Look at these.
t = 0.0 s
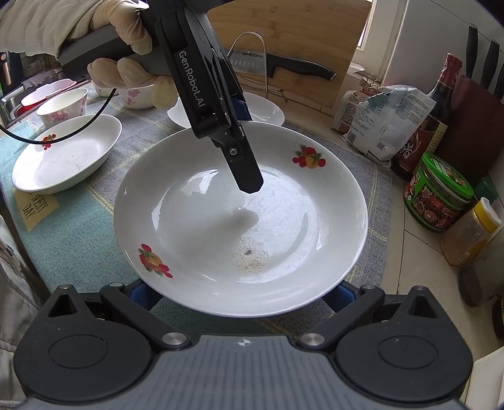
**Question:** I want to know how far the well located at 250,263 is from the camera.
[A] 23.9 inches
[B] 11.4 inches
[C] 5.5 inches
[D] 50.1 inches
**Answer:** [C] 5.5 inches

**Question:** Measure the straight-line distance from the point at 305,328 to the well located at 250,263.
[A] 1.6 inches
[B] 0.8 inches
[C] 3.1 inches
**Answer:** [C] 3.1 inches

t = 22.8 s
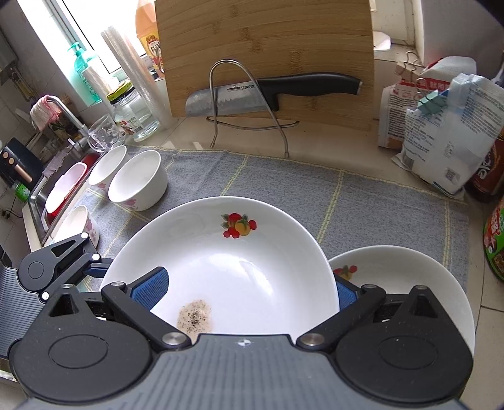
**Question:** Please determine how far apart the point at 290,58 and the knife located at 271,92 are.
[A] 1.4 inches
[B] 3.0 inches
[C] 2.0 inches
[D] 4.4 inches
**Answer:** [C] 2.0 inches

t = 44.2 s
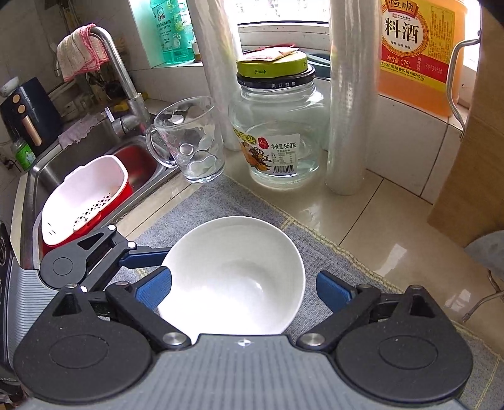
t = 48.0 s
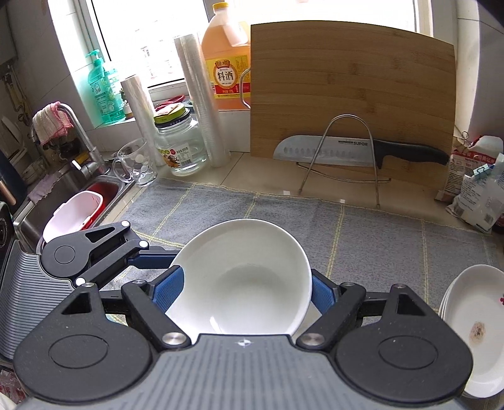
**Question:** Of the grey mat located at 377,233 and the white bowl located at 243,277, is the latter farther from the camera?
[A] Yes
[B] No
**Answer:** [B] No

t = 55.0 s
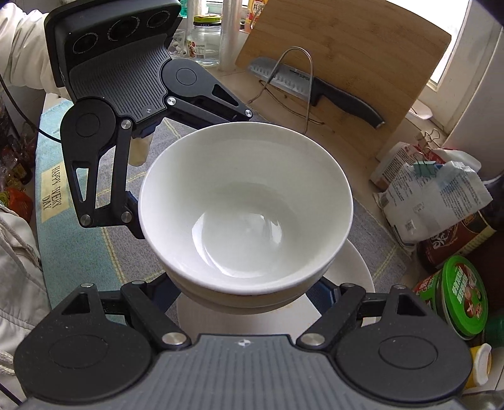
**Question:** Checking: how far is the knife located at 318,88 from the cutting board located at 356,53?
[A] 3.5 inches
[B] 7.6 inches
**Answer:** [A] 3.5 inches

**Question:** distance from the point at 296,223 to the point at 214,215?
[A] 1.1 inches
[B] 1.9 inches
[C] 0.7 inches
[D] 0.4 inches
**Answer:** [B] 1.9 inches

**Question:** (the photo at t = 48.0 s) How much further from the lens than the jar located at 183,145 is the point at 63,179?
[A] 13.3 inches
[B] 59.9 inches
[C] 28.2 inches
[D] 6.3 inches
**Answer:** [A] 13.3 inches

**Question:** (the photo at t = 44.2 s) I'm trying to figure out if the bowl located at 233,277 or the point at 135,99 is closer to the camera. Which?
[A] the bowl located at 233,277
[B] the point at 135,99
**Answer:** [A] the bowl located at 233,277

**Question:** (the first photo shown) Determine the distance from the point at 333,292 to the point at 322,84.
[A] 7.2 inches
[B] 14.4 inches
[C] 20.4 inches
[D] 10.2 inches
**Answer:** [B] 14.4 inches

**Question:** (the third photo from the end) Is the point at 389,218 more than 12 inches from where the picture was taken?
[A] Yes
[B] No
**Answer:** [B] No

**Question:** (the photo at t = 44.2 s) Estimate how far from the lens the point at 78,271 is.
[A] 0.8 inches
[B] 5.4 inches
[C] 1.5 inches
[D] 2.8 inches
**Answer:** [B] 5.4 inches

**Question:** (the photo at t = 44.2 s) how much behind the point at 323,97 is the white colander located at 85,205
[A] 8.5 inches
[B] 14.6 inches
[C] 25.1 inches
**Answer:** [A] 8.5 inches

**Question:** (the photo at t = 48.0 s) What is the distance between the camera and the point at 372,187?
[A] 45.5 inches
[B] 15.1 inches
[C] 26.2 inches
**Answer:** [B] 15.1 inches

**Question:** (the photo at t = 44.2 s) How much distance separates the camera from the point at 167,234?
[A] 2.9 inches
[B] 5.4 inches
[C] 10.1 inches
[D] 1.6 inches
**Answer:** [C] 10.1 inches

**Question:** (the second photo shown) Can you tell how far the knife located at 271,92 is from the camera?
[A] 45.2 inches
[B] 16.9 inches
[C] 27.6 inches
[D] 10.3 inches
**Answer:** [D] 10.3 inches

